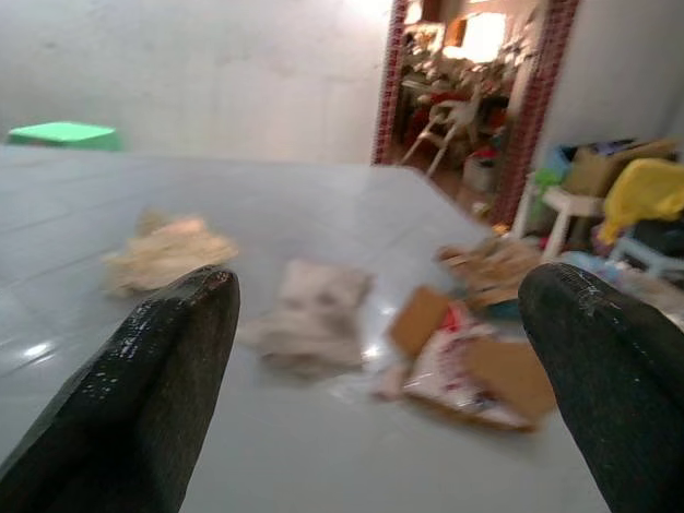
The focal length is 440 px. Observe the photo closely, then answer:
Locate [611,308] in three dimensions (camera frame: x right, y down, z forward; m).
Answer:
(0.046, 0.009, 0.076)

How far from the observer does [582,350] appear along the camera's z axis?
3.08 inches

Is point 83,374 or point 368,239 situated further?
point 368,239

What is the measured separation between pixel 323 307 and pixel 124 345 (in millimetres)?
333

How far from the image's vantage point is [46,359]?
0.305 metres

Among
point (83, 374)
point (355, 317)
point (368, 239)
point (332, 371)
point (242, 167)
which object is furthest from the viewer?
point (242, 167)

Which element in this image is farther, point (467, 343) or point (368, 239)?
point (368, 239)

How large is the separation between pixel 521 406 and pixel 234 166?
2.331 ft

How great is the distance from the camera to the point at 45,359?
12.01 inches

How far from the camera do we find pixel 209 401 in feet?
0.274

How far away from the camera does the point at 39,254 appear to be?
0.434 metres

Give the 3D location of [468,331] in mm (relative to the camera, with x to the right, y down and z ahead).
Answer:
(105, 62, 368)

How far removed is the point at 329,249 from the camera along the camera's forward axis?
20.21 inches

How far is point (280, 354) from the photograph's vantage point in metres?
0.334

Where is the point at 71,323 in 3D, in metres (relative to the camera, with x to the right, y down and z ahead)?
(-0.208, 0.052, 0.344)

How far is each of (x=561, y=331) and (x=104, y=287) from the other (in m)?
0.398

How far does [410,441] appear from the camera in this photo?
0.274 meters

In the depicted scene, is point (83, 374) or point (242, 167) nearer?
point (83, 374)

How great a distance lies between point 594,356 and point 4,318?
402 millimetres

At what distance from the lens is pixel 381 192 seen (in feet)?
2.645

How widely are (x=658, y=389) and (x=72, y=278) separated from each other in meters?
0.443

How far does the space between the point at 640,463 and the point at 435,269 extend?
0.431m

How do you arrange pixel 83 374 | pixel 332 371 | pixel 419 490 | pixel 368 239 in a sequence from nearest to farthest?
1. pixel 83 374
2. pixel 419 490
3. pixel 332 371
4. pixel 368 239
